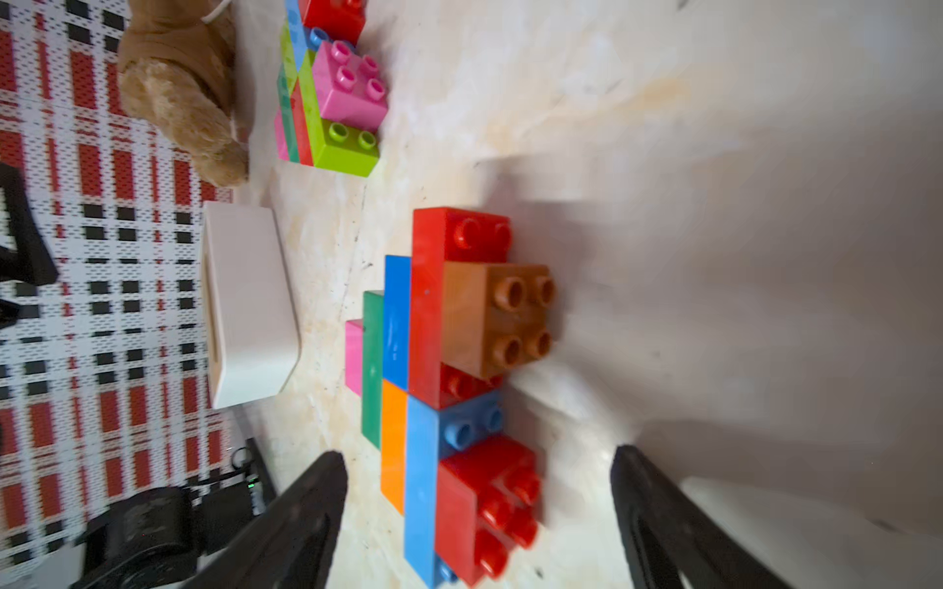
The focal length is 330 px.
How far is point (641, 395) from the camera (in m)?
0.095
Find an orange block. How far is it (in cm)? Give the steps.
Location: (394, 395)
Opposite edges: (391, 503), (394, 385)
Size in the image = sqrt((394 - 391)^2 + (503 - 385)^2) = 118 px
Physical size: about 4.6 cm
Distance from the camera = focal length * physical size / size in the image = 330 * 4.6 / 118 = 12.9 cm
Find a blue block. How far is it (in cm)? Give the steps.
Location: (398, 264)
Opposite edges: (394, 384), (398, 256)
Size in the image = sqrt((398 - 394)^2 + (384 - 256)^2) = 128 px
Physical size: about 4.7 cm
Distance from the camera = focal length * physical size / size in the image = 330 * 4.7 / 128 = 12.1 cm
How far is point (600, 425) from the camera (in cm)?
10.4
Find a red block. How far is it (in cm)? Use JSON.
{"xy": [489, 481], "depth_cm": 10.3}
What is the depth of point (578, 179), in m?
0.107
